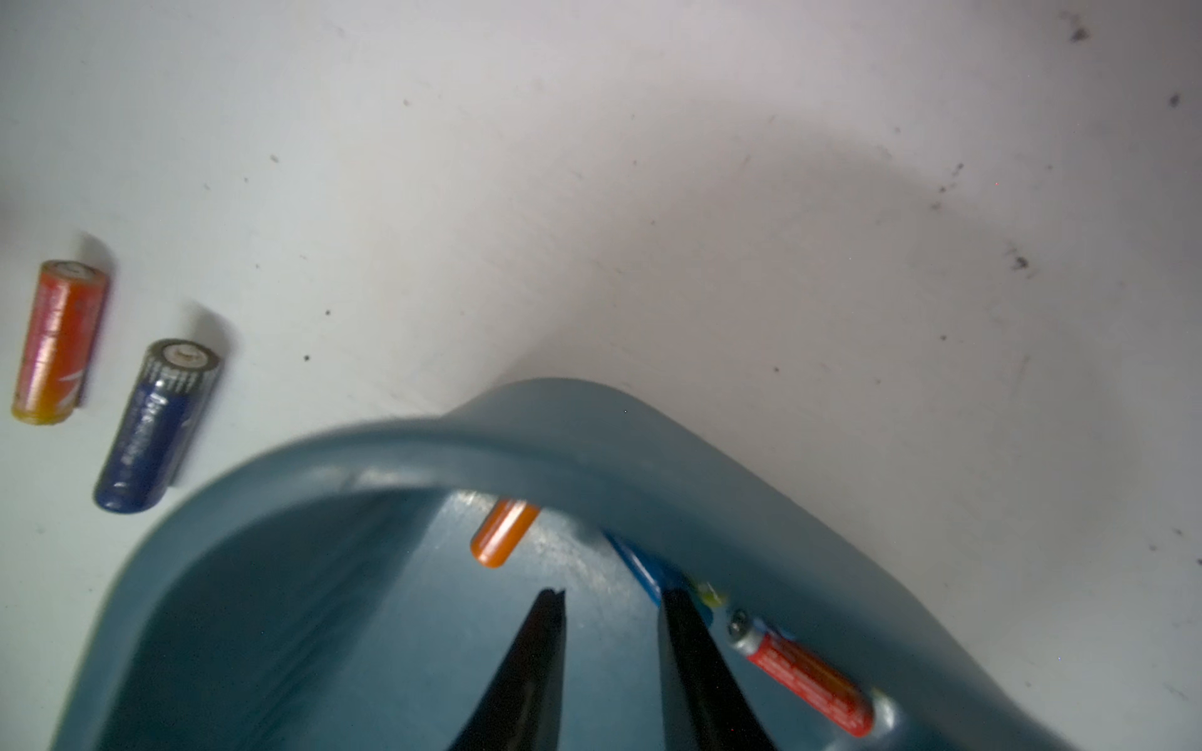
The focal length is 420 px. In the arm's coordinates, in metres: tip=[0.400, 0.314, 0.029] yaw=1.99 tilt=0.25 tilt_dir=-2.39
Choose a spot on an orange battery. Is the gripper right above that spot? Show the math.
Orange battery: pixel (511, 517)
Where the gripper would land: (608, 563)
Error right in the picture ≈ -0.026 m
Error up in the picture ≈ 0.014 m
Picture right, in the arm's axes = (cos(yaw), sin(yaw)) = (cos(1.99), sin(1.99)) = (-0.407, 0.913)
Picture up, in the arm's axes = (-sin(yaw), cos(yaw)) = (-0.913, -0.407)
Move = error right * picture right + error up * picture up = -0.026 * (-0.407, 0.913) + 0.014 * (-0.913, -0.407) = (-0.002, -0.029) m
Goal = tip + move = (0.400, 0.314) + (-0.002, -0.029) = (0.398, 0.285) m
Length of the move = sqrt((-0.002)^2 + (-0.029)^2) = 0.029 m
Lined up (within 0.02 m)? 0.029 >= 0.02, so no
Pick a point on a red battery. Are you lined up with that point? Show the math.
Red battery: pixel (782, 658)
Where the gripper would land: (608, 563)
Error right in the picture ≈ 0.043 m
Error up in the picture ≈ -0.016 m
Picture right, in the arm's axes = (cos(yaw), sin(yaw)) = (cos(1.99), sin(1.99)) = (-0.407, 0.913)
Picture up, in the arm's axes = (-sin(yaw), cos(yaw)) = (-0.913, -0.407)
Move = error right * picture right + error up * picture up = 0.043 * (-0.407, 0.913) + (-0.016) * (-0.913, -0.407) = (-0.003, 0.046) m
Goal = tip + move = (0.400, 0.314) + (-0.003, 0.046) = (0.397, 0.360) m
Length of the move = sqrt((-0.003)^2 + 0.046^2) = 0.046 m
Lined up (within 0.02 m)? 0.046 >= 0.02, so no
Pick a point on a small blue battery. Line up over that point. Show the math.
Small blue battery: pixel (177, 377)
Where the gripper would land: (608, 563)
Error right in the picture ≈ -0.107 m
Error up in the picture ≈ 0.047 m
Picture right, in the arm's axes = (cos(yaw), sin(yaw)) = (cos(1.99), sin(1.99)) = (-0.407, 0.913)
Picture up, in the arm's axes = (-sin(yaw), cos(yaw)) = (-0.913, -0.407)
Move = error right * picture right + error up * picture up = -0.107 * (-0.407, 0.913) + 0.047 * (-0.913, -0.407) = (0.001, -0.117) m
Goal = tip + move = (0.400, 0.314) + (0.001, -0.117) = (0.401, 0.197) m
Length of the move = sqrt(0.001^2 + (-0.117)^2) = 0.117 m
Lined up to begin with (within 0.02 m)? 0.117 >= 0.02, so no
